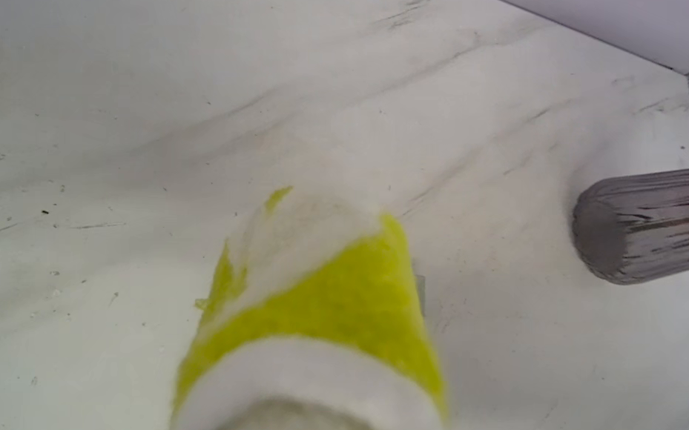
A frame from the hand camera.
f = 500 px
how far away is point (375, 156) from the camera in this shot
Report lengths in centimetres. 41.5 centimetres.
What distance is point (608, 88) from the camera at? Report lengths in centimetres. 59.4 centimetres.
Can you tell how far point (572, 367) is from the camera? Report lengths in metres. 0.471 metres.
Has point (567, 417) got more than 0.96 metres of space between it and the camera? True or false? False.
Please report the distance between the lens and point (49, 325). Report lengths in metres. 0.284 metres.
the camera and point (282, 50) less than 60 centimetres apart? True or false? True.
